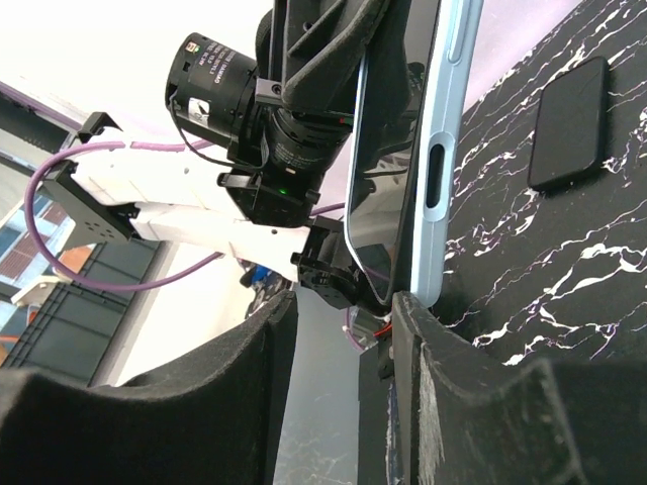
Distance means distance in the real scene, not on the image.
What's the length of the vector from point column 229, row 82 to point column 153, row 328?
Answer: ~2.227 meters
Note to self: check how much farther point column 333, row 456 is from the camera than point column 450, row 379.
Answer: ~0.449 meters
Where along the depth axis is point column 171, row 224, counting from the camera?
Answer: ~0.499 meters
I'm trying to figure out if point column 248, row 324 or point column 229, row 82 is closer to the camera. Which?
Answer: point column 248, row 324
